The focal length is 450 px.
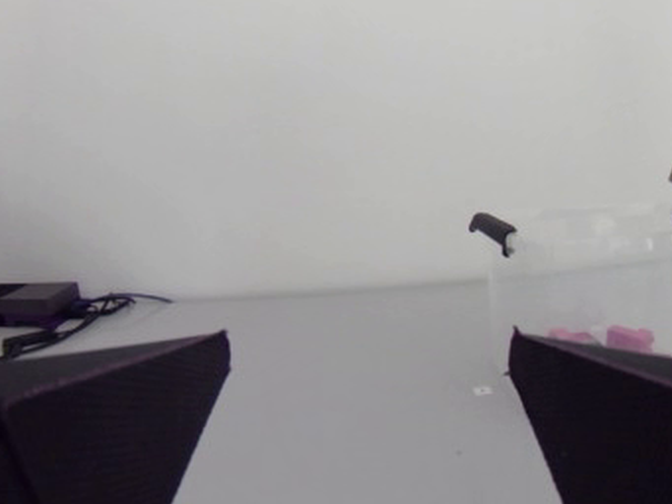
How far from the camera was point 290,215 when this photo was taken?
30.94 inches

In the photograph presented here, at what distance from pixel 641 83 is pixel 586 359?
944 mm

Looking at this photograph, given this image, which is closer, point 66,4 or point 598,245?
point 598,245

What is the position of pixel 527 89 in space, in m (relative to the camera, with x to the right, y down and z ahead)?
(0.349, -0.298, 0.729)

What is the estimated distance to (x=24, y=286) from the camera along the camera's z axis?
74.9 cm

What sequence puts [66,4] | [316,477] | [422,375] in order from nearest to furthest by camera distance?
1. [316,477]
2. [422,375]
3. [66,4]

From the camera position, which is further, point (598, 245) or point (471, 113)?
point (471, 113)

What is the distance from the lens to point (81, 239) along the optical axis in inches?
31.31

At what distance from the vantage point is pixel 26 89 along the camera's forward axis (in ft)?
2.376

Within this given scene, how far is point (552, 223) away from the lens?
0.476 meters

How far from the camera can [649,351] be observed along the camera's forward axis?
1.121 ft

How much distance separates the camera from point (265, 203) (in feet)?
2.560

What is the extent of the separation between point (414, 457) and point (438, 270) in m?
0.497

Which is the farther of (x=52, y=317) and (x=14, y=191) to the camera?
(x=14, y=191)

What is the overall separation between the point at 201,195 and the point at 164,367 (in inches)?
29.08

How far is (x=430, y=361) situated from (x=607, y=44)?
28.18 inches

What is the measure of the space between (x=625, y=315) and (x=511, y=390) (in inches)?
5.86

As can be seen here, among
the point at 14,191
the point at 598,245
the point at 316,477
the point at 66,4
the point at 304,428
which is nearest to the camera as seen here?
the point at 598,245

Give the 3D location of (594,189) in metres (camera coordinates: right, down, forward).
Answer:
(0.509, -0.119, 0.772)

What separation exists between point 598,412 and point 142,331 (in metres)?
0.712

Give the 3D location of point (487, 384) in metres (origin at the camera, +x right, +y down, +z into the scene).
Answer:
(0.161, 0.146, 0.448)

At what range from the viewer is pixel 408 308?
2.313ft

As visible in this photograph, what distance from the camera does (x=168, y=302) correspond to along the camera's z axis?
810 millimetres
